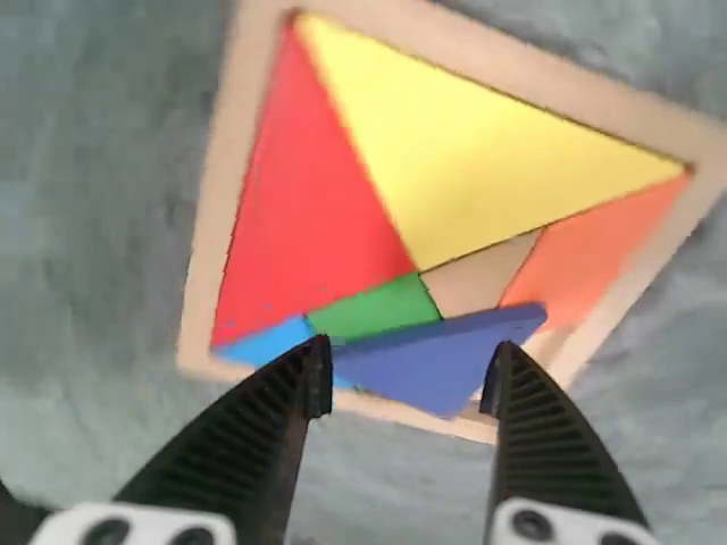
### Work out whether the square wooden tray at pixel (454, 45) or point (149, 183) is the more distant one.
point (149, 183)

### In terms of depth, which comes first from the camera: the purple triangle at pixel (432, 363) or point (657, 100)?
point (657, 100)

### How far apart are point (377, 461) and the square wooden tray at pixel (454, 45) in real space, point to point (inches)?
6.5 in

### Tell me the distance from the viewpoint to the yellow triangle at pixel (454, 159). [inches]
5.3 in

### For this image, determine the depth of point (520, 487). [inches]
3.3 in

### From where this photo was taken, how far away is the red triangle at pixel (307, 227) (inches)?
5.8 in

